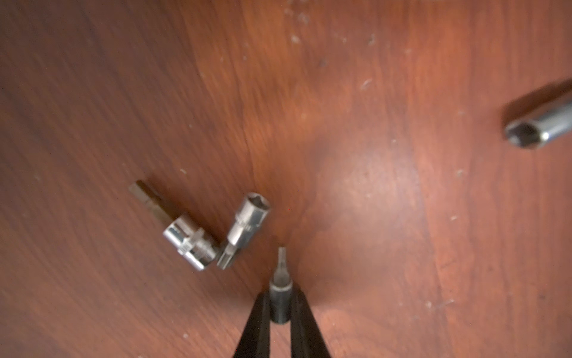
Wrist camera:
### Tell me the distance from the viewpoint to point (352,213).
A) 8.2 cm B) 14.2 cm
A

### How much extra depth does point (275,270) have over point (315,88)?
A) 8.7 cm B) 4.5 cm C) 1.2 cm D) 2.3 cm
D

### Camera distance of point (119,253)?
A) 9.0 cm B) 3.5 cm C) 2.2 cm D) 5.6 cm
A

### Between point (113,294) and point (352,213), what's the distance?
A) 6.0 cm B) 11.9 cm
B

